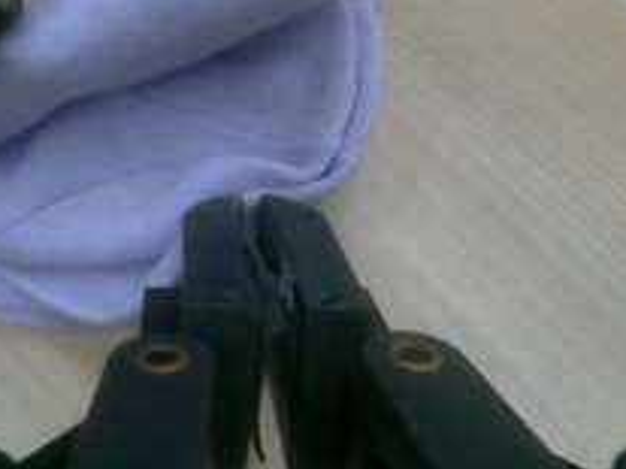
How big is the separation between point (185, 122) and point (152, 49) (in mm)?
17

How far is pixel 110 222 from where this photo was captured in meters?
0.10

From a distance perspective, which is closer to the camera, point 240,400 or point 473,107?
point 240,400

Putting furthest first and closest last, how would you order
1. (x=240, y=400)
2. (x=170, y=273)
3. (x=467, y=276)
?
(x=467, y=276) > (x=170, y=273) > (x=240, y=400)

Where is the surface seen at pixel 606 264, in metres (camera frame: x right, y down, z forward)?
(0.052, 0.005, 0.132)

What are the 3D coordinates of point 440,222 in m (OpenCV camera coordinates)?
(0.023, -0.002, 0.131)

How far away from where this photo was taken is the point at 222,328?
68 mm

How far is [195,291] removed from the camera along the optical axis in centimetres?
7.1

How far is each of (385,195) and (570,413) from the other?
0.159 ft

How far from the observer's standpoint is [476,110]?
5.51 inches

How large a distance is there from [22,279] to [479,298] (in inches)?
3.22

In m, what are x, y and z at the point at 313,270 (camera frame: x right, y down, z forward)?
(0.000, 0.004, 0.073)

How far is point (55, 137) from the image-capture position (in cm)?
10.7

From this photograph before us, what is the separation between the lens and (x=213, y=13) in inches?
3.51

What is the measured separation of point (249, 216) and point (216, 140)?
19mm

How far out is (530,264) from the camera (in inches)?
5.13

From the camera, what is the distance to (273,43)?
0.12 meters

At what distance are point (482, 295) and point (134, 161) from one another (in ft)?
0.22

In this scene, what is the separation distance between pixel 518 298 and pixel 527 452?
0.08 metres

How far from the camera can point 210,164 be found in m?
0.11

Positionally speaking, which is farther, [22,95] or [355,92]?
[355,92]

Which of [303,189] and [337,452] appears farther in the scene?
[303,189]

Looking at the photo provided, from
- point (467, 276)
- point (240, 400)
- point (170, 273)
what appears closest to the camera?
point (240, 400)
